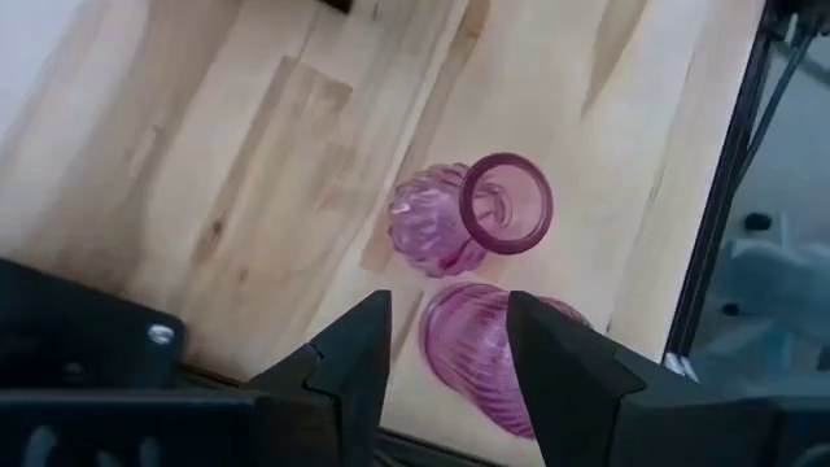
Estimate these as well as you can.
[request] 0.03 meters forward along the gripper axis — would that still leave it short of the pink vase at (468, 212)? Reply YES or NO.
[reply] YES.
